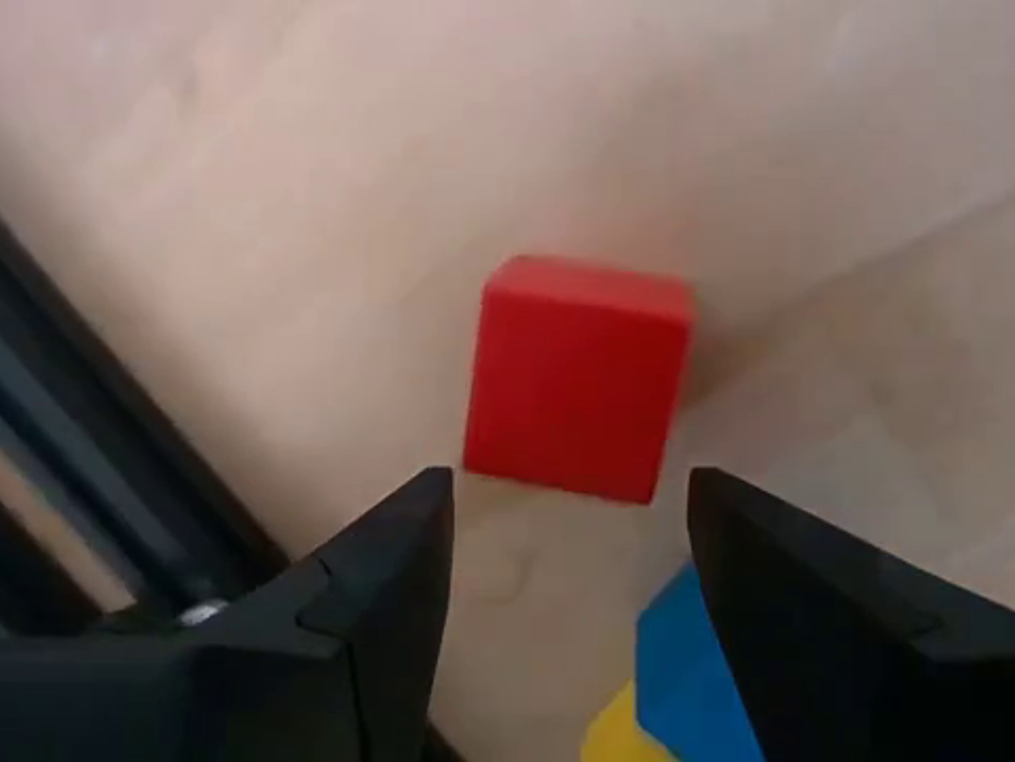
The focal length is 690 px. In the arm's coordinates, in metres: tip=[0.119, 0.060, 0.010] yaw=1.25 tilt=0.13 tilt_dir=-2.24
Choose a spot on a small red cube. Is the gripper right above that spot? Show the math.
Small red cube: at (580, 377)
Spot straight below the gripper: (570, 450)
Error right in the picture: about 0.002 m
Error up in the picture: about 0.024 m
Picture right, in the arm's axes = (cos(yaw), sin(yaw)) = (cos(1.25), sin(1.25)) = (0.315, 0.949)
Picture up, in the arm's axes = (-sin(yaw), cos(yaw)) = (-0.949, 0.315)
Move = error right * picture right + error up * picture up = 0.002 * (0.315, 0.949) + 0.024 * (-0.949, 0.315) = (-0.022, 0.009) m
Target = tip + move = (0.119, 0.060) + (-0.022, 0.009) = (0.097, 0.069) m
Distance to move = sqrt((-0.022)^2 + 0.009^2) = 0.024 m
Lined up (within 0.02 m)? 0.024 >= 0.02, so no
